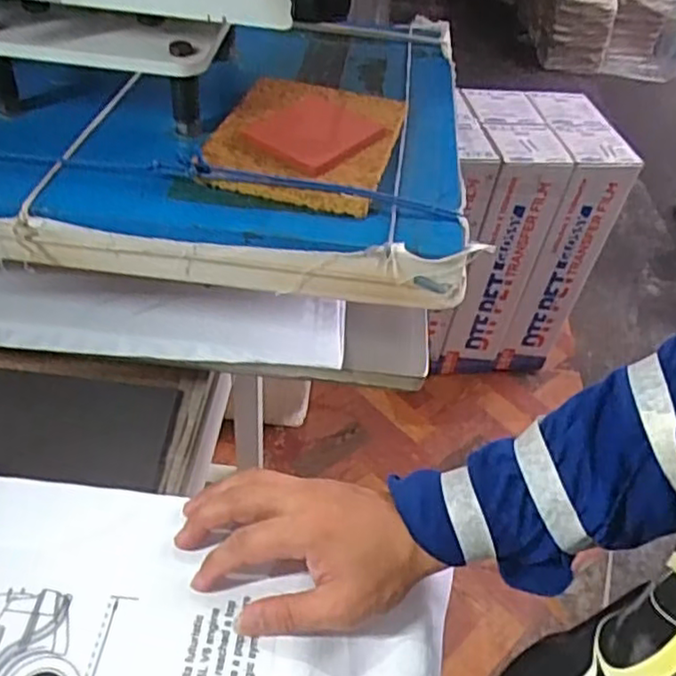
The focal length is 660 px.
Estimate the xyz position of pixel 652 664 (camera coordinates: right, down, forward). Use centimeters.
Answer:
(11.8, 12.2, 24.8)

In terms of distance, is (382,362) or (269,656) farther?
(382,362)

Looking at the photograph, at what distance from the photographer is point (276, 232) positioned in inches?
18.85

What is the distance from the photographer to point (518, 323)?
5.758 feet

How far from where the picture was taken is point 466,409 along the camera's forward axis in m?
1.773

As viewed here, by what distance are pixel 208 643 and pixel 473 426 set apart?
1.411 metres

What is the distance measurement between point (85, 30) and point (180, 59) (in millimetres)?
77

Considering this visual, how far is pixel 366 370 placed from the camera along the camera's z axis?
23.11 inches

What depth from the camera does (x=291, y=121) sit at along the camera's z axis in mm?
567

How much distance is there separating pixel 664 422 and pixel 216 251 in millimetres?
315

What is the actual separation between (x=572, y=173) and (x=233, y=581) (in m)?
1.241

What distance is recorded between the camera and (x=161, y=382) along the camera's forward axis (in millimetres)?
653

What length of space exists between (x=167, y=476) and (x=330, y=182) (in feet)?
0.954

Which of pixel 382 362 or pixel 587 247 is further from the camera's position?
pixel 587 247

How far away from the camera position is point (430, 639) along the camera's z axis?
0.426 meters

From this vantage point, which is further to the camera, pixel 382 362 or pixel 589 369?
pixel 589 369

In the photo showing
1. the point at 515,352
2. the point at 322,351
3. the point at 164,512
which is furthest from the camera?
the point at 515,352

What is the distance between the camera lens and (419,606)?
43.4cm

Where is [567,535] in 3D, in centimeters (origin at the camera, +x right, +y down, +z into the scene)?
(13.4, 11.5, 38.6)

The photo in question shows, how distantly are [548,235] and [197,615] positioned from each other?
133.5cm

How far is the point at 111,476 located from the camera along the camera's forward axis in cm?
58.7

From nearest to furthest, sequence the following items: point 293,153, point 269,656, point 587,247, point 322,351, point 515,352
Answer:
1. point 269,656
2. point 293,153
3. point 322,351
4. point 587,247
5. point 515,352

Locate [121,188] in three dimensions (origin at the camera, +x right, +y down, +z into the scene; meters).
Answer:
(-0.164, -0.114, 0.502)
